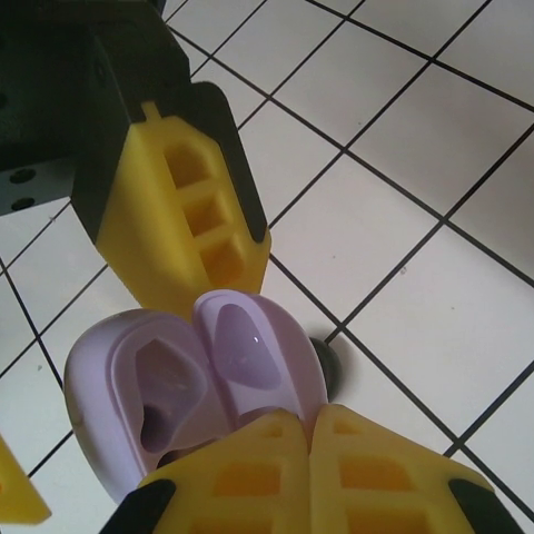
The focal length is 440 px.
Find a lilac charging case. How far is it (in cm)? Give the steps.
Position in the image: (158, 386)
Edge pixels: (73, 424), (309, 342)
Apparent size = √((309 − 73)² + (424 − 342)²) = 250 px
Physical size ≈ 5.0 cm
Distance from the camera = focal length × physical size ÷ apparent size = 440 × 5.0 ÷ 250 = 8.8 cm
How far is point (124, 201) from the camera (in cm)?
10.9
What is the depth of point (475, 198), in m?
0.295
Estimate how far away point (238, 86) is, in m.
0.413
